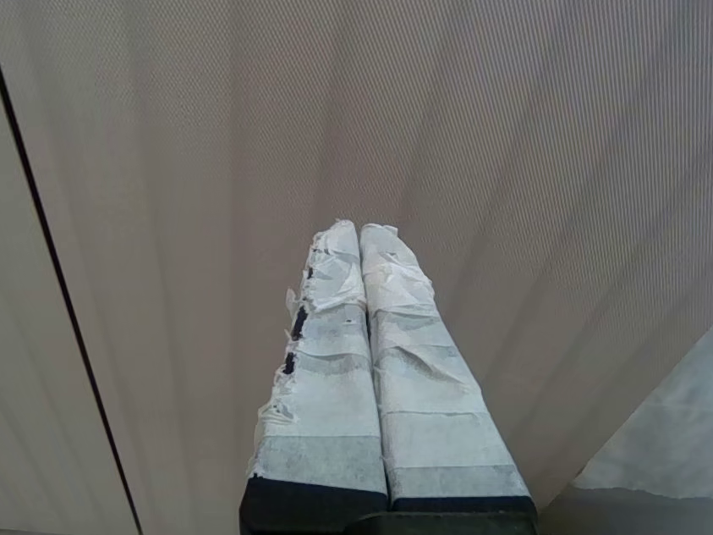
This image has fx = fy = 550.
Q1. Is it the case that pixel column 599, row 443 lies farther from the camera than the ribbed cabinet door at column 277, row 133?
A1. yes

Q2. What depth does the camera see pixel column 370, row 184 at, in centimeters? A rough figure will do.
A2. It's 29cm away.

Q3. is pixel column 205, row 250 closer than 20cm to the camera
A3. no

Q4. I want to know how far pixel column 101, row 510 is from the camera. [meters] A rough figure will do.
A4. Looks like 0.59m.

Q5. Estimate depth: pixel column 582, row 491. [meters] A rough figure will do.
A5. I'd say 0.52m.

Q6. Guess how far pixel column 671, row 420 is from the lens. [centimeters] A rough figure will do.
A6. Estimated at 44cm.

